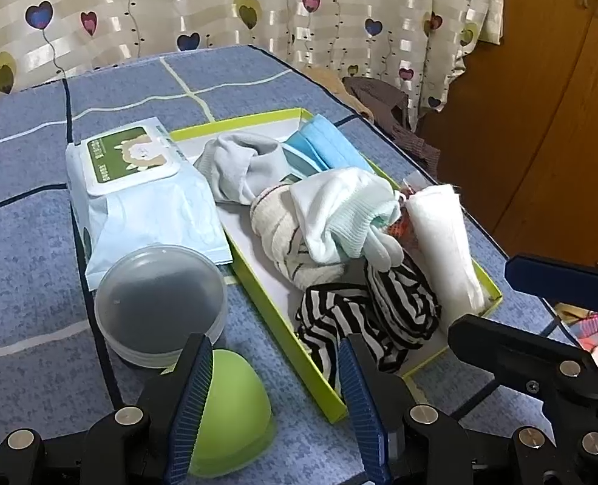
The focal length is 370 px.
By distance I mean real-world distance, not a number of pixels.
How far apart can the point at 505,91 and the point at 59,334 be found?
3.541 ft

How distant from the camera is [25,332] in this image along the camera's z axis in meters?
0.20

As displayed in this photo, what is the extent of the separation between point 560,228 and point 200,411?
1.05 metres

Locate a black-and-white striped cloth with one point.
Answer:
(372, 308)

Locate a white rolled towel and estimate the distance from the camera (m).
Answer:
(447, 243), 0.243 m

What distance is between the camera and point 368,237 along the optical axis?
0.21 m

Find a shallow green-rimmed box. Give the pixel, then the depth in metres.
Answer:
(259, 291), 0.229 metres

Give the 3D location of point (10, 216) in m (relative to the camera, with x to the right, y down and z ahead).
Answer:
(-0.265, -0.026, 0.268)

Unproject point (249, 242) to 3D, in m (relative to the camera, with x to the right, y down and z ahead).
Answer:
(-0.038, 0.000, 0.284)

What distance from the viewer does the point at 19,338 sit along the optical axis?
0.652 ft

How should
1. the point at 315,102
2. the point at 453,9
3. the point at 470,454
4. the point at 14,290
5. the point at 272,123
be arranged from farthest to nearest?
the point at 453,9, the point at 315,102, the point at 272,123, the point at 14,290, the point at 470,454

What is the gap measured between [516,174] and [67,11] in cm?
111.1

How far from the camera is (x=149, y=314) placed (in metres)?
0.17

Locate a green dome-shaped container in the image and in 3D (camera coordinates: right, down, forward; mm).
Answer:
(232, 412), at (-27, 72, 145)

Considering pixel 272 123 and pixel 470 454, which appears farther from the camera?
pixel 272 123

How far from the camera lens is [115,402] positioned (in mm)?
188

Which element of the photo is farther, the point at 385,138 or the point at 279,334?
the point at 385,138

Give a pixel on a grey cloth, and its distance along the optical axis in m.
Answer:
[237,163], 0.268 m

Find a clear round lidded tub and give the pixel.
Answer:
(159, 302)

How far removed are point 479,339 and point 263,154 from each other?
207 mm

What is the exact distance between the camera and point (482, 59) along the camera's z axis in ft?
2.83

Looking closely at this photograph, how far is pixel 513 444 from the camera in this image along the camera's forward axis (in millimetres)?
65

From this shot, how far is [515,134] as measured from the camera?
87.2 cm
